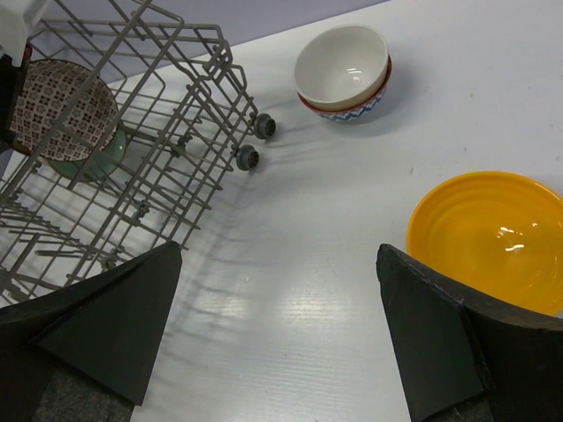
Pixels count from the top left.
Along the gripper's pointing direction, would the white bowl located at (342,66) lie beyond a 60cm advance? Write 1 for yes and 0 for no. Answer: 0
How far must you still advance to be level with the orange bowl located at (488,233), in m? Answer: 0.103m
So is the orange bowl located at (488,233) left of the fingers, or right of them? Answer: right
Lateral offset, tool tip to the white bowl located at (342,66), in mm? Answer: right by 74mm
